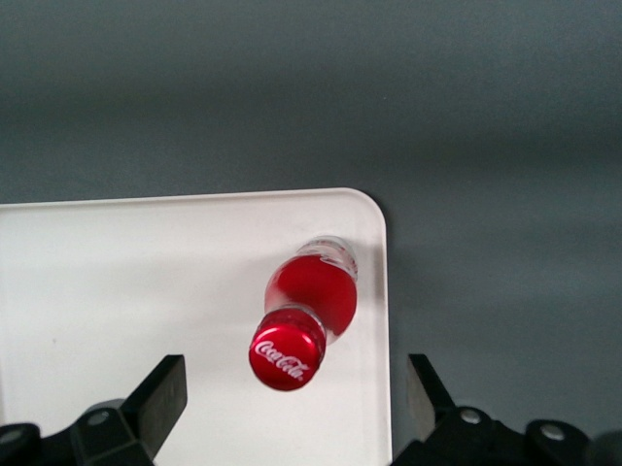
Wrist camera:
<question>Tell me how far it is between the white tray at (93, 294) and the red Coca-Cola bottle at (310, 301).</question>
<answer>About 25.0cm.</answer>
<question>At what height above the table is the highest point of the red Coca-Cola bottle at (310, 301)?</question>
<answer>About 18.5cm.</answer>
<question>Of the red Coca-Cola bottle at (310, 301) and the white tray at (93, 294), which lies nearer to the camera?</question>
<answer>The red Coca-Cola bottle.</answer>
